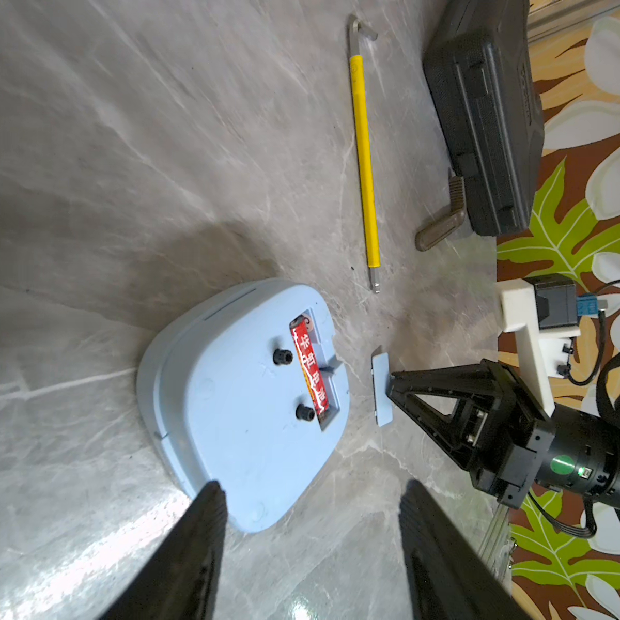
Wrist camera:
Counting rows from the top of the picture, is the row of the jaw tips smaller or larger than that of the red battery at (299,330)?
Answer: The row number is larger for the jaw tips.
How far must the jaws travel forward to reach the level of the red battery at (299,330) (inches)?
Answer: The red battery: 3.0 in.
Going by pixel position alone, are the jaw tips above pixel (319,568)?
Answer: Yes.
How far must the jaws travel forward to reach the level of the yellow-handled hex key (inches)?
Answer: The yellow-handled hex key: 9.5 in.
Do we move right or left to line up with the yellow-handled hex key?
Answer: The yellow-handled hex key? right.
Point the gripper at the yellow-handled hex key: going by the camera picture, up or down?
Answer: Up, as the camera sees it.
